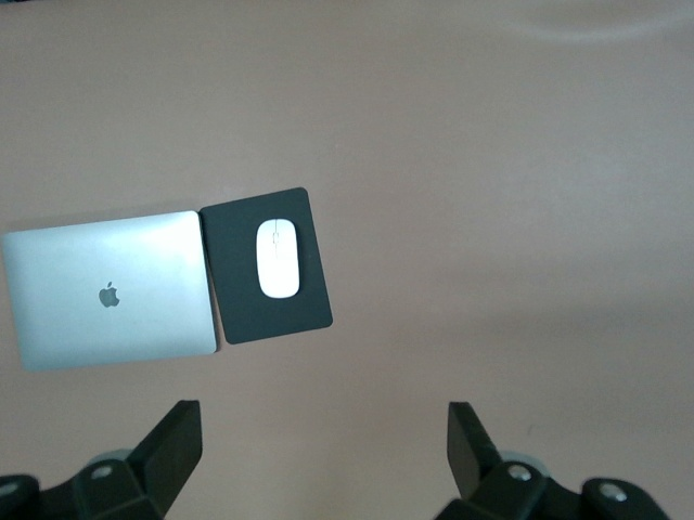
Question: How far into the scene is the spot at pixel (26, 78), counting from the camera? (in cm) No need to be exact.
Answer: 61 centimeters

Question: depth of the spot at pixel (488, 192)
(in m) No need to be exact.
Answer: 0.60 meters

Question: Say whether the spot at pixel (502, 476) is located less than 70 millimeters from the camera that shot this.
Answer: No

